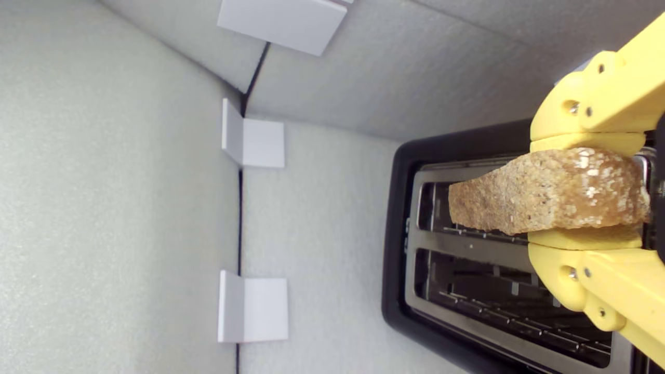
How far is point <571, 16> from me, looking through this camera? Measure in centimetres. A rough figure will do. Maybe 45 centimetres.
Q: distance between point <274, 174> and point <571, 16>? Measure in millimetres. That's roughly 421 millimetres.
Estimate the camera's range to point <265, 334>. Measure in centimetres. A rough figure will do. Looks like 48 centimetres.
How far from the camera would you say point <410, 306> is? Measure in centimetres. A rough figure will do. That's 46 centimetres.
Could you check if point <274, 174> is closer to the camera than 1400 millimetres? Yep.
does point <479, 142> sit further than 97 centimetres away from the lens Nope.
